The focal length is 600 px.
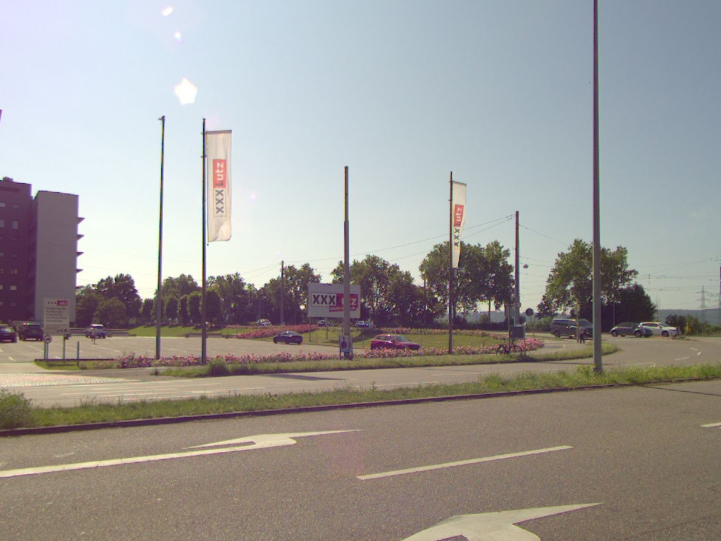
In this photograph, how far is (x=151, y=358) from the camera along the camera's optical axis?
85.3 ft

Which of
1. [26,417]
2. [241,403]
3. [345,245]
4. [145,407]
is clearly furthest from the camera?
[345,245]

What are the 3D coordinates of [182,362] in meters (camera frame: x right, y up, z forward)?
(-7.01, -3.44, 22.71)

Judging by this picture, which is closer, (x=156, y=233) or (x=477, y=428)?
(x=477, y=428)

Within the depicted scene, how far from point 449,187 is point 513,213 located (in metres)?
24.8

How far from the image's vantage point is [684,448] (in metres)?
7.08

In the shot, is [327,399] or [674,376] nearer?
[327,399]

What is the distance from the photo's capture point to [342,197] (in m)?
32.0

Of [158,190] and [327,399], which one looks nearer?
[327,399]

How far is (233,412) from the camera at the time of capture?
8.46 m

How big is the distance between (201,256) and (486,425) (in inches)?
861

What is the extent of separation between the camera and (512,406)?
994 cm

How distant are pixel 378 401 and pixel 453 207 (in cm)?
2905

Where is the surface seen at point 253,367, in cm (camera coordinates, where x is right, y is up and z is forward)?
(-423, -367, 2309)

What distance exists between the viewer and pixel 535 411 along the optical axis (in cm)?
946

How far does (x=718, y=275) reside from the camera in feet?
182

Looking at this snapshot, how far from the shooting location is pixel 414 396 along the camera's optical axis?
10498mm

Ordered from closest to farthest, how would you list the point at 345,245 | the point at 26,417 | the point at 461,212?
the point at 26,417
the point at 345,245
the point at 461,212

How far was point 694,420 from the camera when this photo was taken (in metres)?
9.13

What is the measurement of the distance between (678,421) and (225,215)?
74.2ft

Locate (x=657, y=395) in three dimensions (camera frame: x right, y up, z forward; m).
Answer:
(5.66, -2.31, 11.90)

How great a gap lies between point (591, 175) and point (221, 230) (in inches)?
694

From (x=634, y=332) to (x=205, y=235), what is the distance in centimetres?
4980
